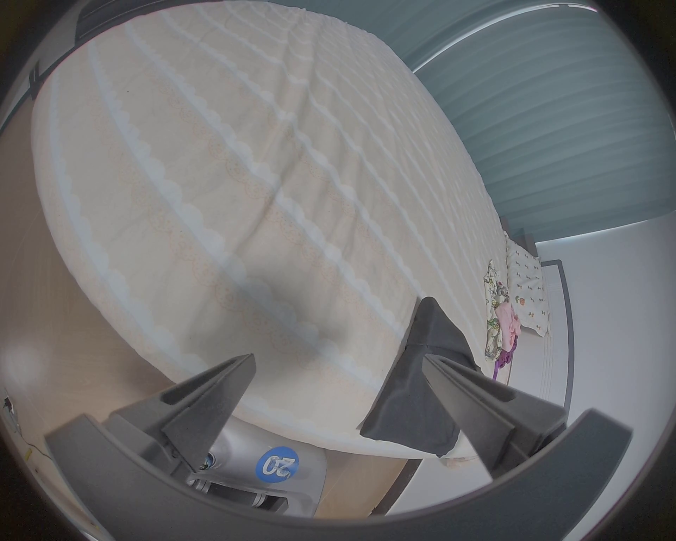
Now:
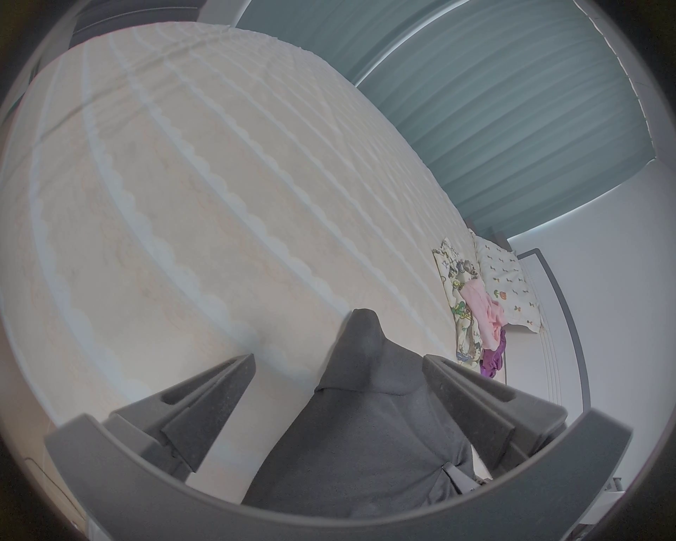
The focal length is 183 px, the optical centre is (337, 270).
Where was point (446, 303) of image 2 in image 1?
[485, 317]
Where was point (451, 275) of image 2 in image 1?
[492, 297]
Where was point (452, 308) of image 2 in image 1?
[488, 320]
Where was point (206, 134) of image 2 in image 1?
[404, 241]
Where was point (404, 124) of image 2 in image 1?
[459, 118]
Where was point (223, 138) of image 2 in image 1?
[411, 241]
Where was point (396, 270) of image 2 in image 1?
[468, 307]
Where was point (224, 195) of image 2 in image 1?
[422, 295]
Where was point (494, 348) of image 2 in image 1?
[508, 350]
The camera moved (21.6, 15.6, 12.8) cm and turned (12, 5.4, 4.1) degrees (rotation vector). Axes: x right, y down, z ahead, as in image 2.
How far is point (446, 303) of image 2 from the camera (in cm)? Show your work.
Match in image 1: (485, 317)
Lens distortion: too large to triangulate
Depth ≈ 38.1 cm
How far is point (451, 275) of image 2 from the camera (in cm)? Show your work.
Match in image 1: (492, 297)
Lens distortion: too large to triangulate
Depth ≈ 42.9 cm
